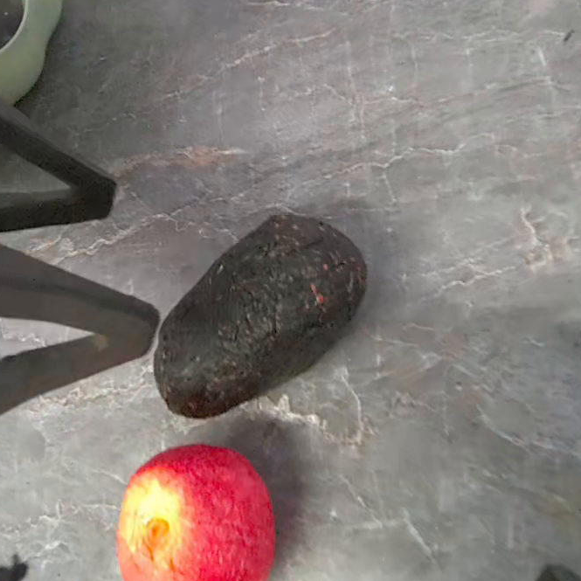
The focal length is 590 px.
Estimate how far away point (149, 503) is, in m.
0.184
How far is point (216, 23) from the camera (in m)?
0.312
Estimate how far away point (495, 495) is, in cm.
19.0
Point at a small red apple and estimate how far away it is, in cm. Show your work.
Position in the image: (196, 532)
Edge pixels: (116, 535), (275, 535)
Size in pixels = 275 - 116 = 159 px
Real size: about 5.0 cm
Depth = focal length * real size / size in pixels = 590 * 5.0 / 159 = 18.6 cm
